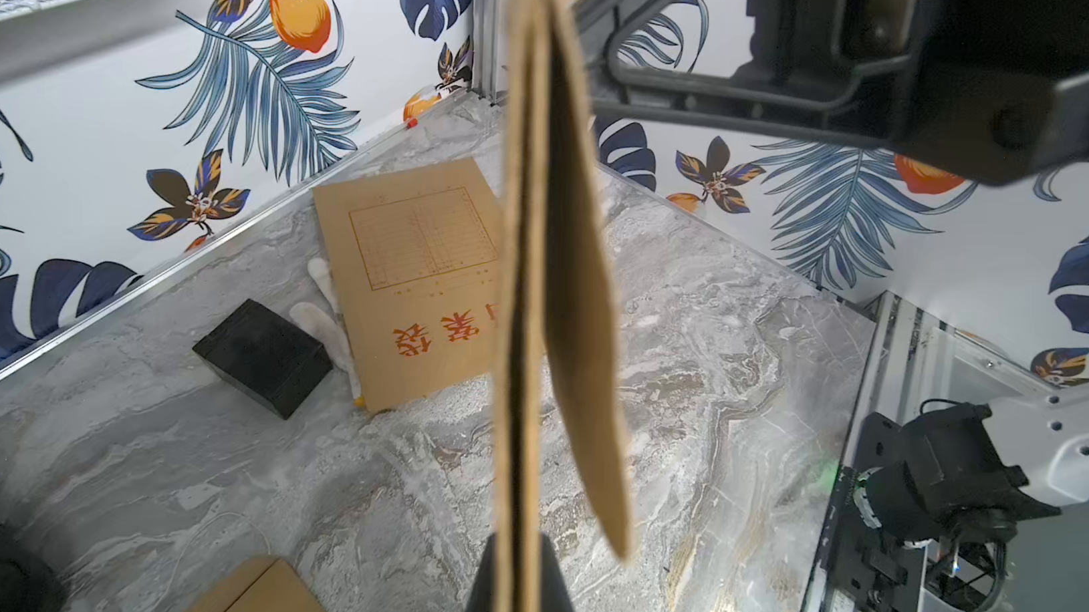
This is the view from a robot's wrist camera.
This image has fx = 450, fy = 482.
longest extent of the small black box located at <263, 357>: 107 mm.
the small black box located at <263, 357> distance from lens: 430 mm.
